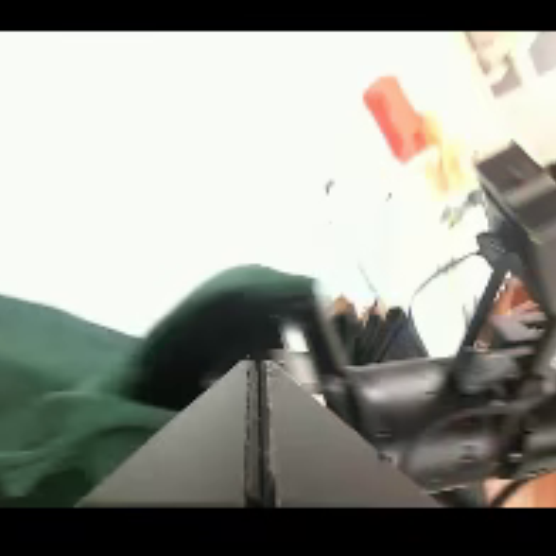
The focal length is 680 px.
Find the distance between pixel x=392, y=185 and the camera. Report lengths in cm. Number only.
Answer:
125.0
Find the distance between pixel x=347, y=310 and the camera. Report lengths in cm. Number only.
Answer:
87.1
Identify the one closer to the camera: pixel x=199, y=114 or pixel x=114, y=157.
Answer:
pixel x=114, y=157
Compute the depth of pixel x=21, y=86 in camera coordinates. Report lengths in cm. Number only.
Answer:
54.4
